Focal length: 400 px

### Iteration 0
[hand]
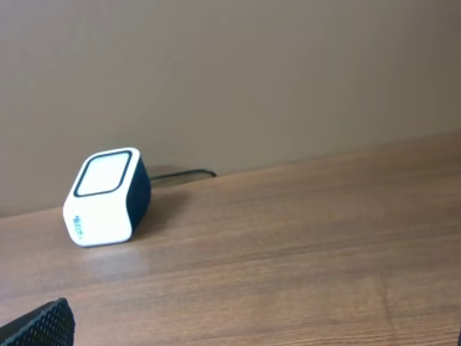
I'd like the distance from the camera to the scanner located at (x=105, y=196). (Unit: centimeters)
~51.2 centimeters

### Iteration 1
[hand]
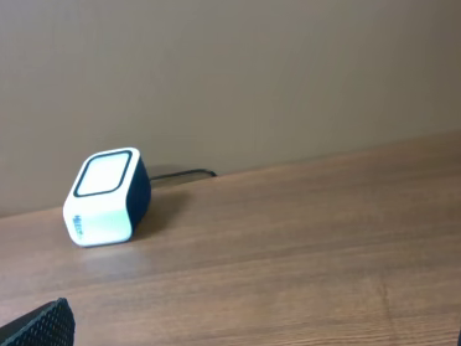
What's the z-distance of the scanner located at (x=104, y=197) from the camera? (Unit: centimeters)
~51.1 centimeters
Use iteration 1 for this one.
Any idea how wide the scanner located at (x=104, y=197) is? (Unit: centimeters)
~11.0 centimeters
